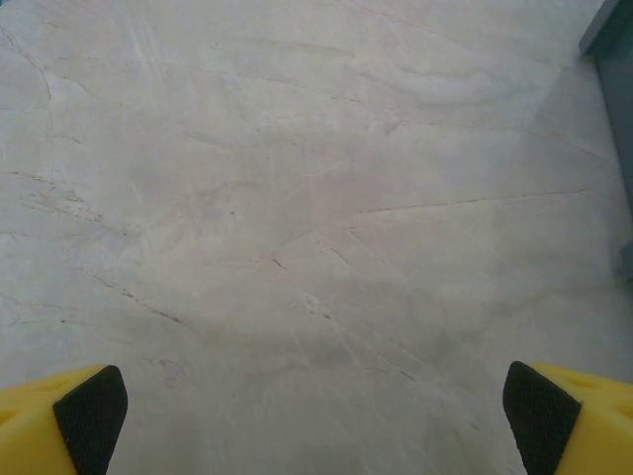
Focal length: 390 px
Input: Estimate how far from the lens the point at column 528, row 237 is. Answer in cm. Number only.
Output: 15.1
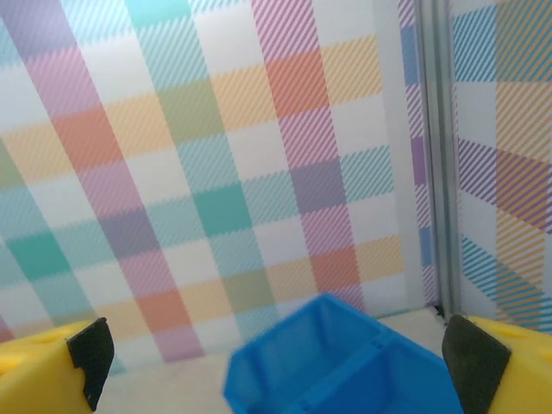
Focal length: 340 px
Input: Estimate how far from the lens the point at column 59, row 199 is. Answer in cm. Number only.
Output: 57.9
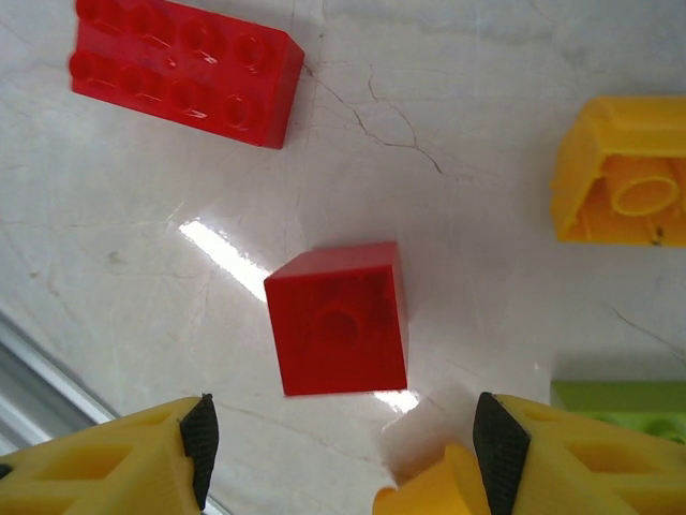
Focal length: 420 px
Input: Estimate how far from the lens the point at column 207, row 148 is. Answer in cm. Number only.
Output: 14.2
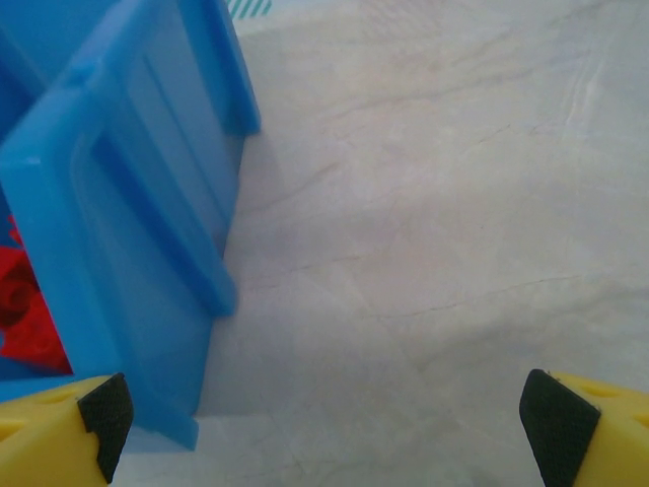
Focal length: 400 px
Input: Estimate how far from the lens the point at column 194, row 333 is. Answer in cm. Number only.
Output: 15.5
